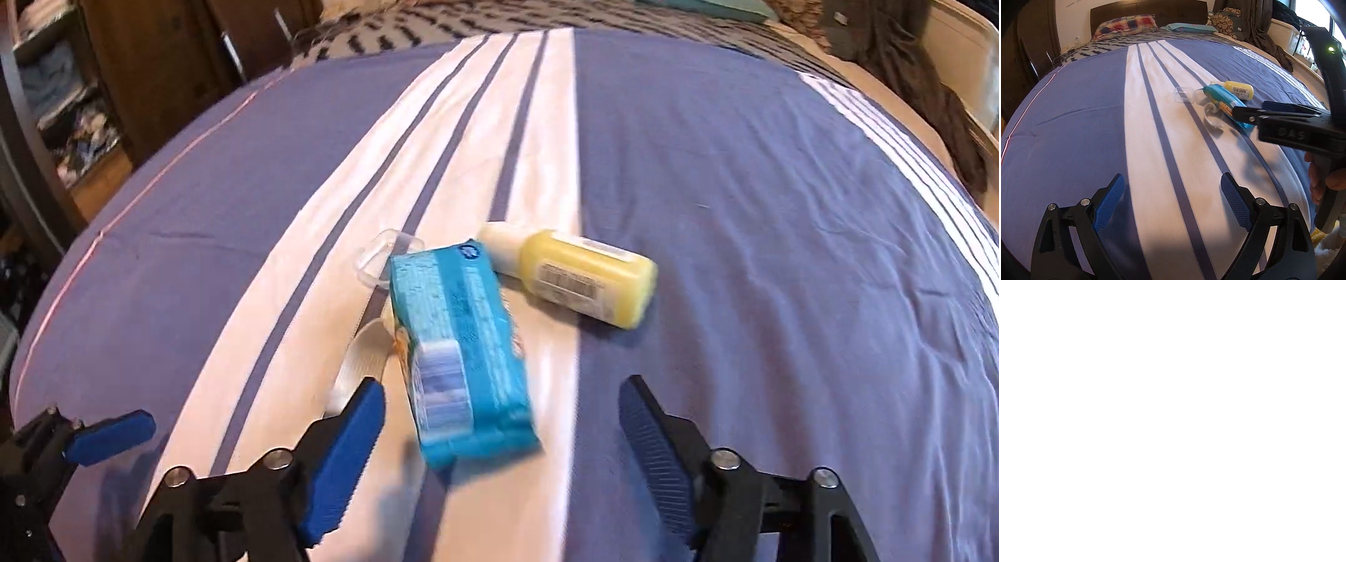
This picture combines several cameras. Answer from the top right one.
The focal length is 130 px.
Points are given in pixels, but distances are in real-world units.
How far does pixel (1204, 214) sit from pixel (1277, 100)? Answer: 29.7 centimeters
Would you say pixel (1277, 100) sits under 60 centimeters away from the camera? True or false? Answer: true
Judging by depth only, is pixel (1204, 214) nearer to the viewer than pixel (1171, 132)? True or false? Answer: true
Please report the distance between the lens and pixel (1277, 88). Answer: 29.6 centimeters
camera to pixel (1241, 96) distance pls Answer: 20.8 centimeters
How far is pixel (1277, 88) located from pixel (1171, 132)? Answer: 37.9 centimeters
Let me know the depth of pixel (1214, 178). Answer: 12.8 centimeters
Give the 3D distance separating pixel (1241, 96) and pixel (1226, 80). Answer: 8.4 centimeters
